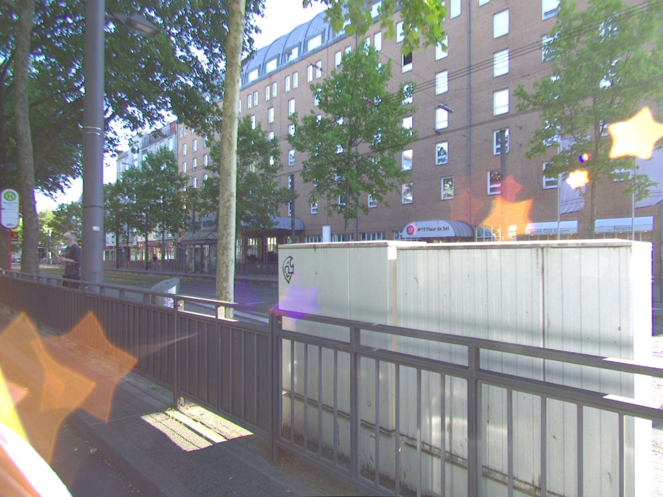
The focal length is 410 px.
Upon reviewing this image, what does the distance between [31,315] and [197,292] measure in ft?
39.7

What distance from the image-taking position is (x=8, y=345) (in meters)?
6.63

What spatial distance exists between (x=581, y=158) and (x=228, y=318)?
11.2 meters

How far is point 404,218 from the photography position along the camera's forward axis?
34784 mm

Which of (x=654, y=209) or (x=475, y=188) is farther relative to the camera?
(x=475, y=188)

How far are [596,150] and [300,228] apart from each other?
3196 cm

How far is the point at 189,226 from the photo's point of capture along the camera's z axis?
41810mm

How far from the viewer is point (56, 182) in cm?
3755

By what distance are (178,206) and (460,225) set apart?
26.2m

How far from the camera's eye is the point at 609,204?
78.2 ft

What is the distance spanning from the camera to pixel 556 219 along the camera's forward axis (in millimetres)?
26029

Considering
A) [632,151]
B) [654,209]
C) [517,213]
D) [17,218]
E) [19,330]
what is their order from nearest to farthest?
[19,330] → [632,151] → [17,218] → [654,209] → [517,213]

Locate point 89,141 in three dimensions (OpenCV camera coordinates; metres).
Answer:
(-3.51, -1.51, 6.18)

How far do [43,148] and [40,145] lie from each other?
233cm

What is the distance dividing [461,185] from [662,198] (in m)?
14.1

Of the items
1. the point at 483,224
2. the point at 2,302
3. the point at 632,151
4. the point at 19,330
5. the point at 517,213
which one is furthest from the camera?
the point at 483,224

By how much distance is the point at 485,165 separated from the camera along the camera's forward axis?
29613mm

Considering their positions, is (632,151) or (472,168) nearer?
(632,151)

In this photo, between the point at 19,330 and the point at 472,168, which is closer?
the point at 19,330

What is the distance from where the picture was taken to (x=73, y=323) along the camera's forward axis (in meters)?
6.14

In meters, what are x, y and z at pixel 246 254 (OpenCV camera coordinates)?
(-10.70, 0.68, 52.72)

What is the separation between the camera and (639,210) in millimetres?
22840

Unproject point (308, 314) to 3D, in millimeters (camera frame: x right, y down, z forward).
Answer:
(-645, 1799, 11616)
